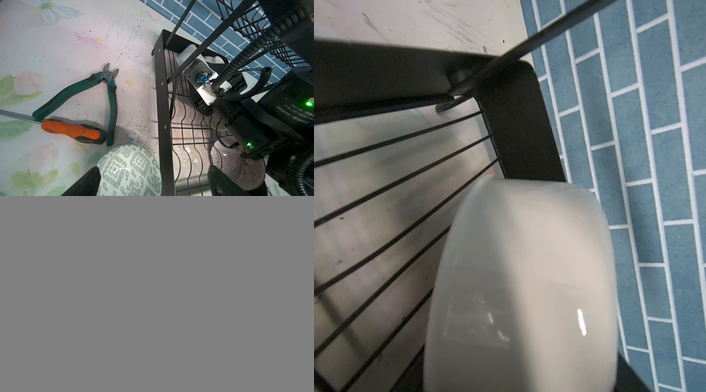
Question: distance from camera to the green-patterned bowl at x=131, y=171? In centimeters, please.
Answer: 22.5

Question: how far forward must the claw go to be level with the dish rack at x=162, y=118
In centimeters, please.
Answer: 14.2

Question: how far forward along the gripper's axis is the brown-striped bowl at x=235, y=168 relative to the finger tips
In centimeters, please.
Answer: 13.0

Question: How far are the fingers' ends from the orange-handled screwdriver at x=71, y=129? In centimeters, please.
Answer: 16.8

